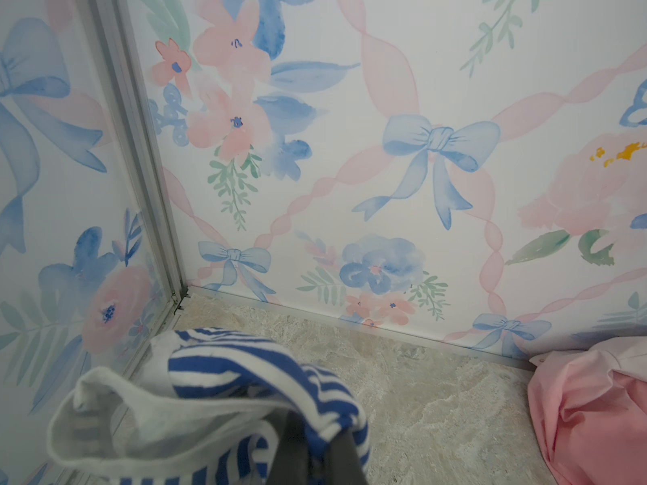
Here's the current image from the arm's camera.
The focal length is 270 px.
How far is the spot at pixel 297,96 from the spot at pixel 324,245? [inches] 9.0 inches.
Distance of the spot at pixel 313,111 from the lens? [inches] 13.9 inches.
Between the spot at pixel 2,228 and the spot at pixel 140,285, which is further from where the shot was taken? The spot at pixel 140,285.
depth from camera for the spot at pixel 324,245
[inches] 19.0 inches.
Checking: how far is the spot at pixel 141,237 from my camera right now? [inches] 17.5 inches.
